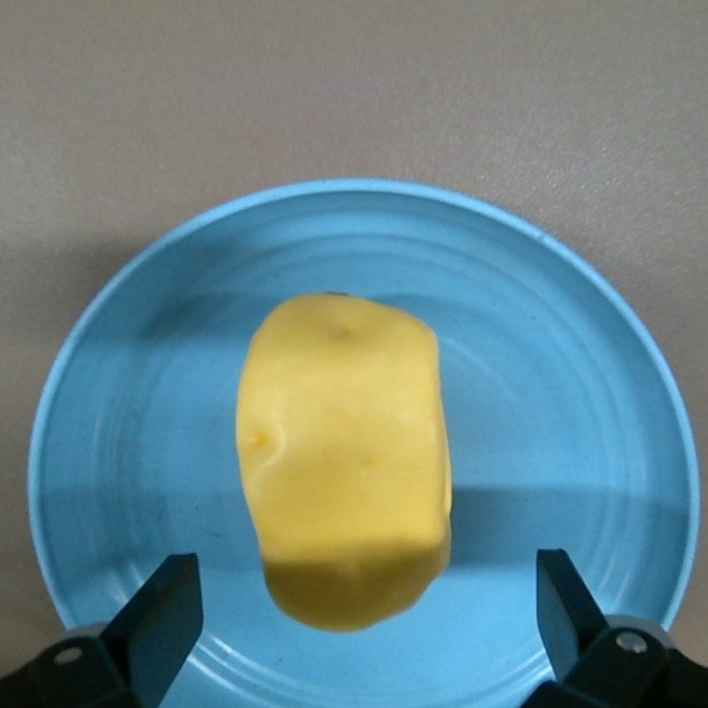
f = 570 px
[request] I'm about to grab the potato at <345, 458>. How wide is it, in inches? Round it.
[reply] 2in.
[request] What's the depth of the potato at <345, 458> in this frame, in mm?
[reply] 138mm.
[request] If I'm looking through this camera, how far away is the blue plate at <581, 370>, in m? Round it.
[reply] 0.17m.
